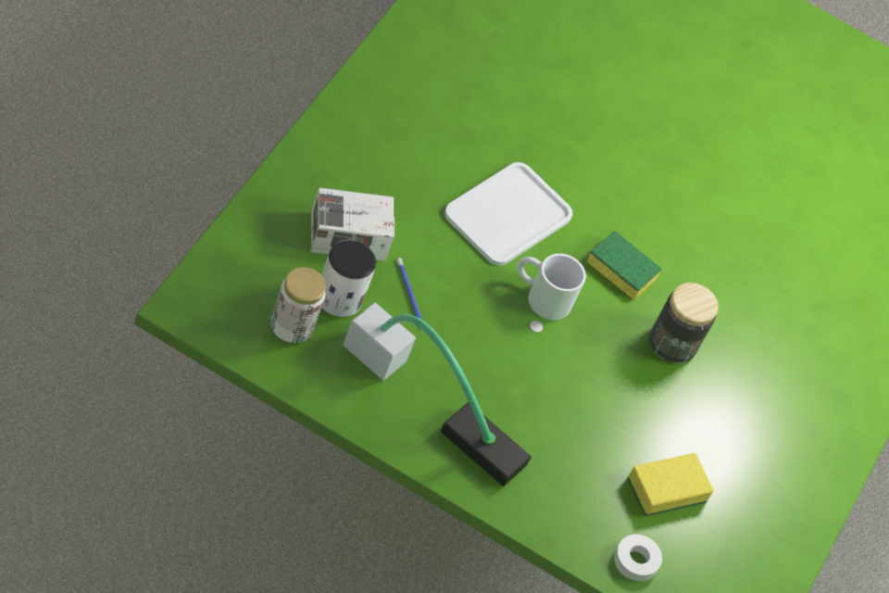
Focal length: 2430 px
Is the box near (352, 220) out past 6 m from the camera?
=> no
From where this photo was taken, how far away is the pencil near (408, 288) (m)? Digits only.
=> 3.81
The pencil near (408, 288) to point (548, 31), how far (m)? Digits only.
=> 0.65
Give me the direct distance from the tray near (508, 213) to the mug near (554, 284). [m] Digits only.
=> 0.15
